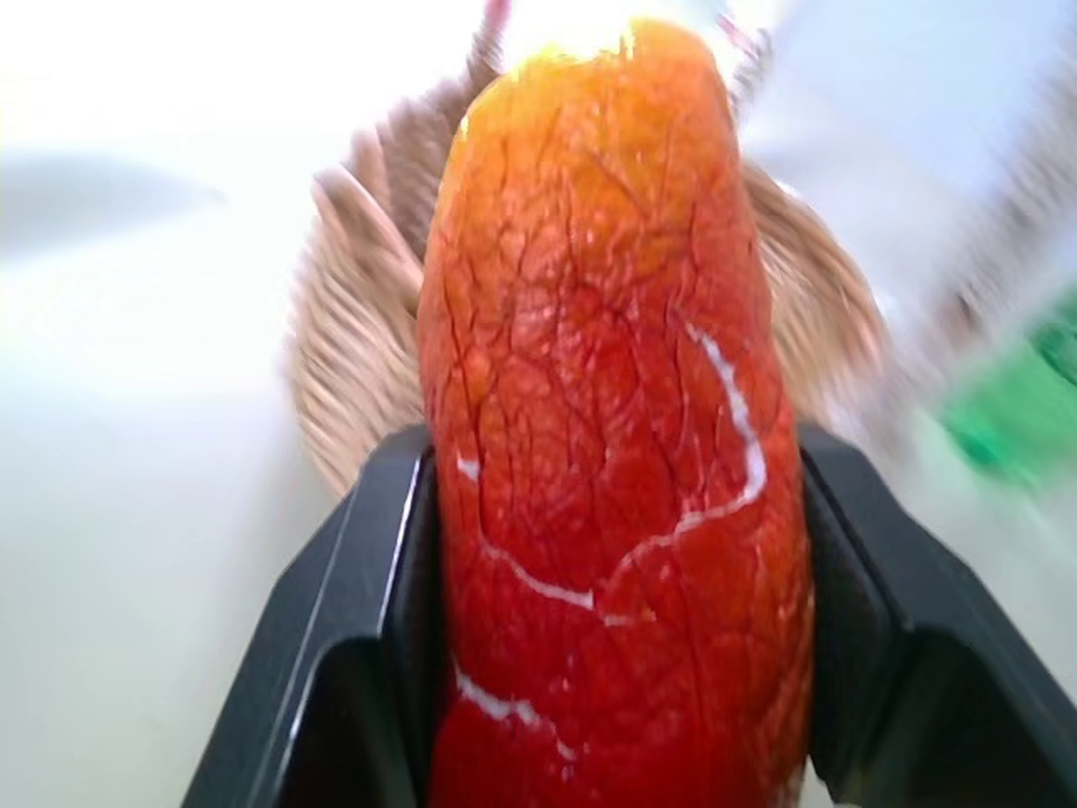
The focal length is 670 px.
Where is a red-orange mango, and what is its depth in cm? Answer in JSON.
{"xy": [613, 438], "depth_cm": 6.1}
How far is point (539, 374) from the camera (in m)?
0.064
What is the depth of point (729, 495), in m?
0.062
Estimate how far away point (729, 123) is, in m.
0.080
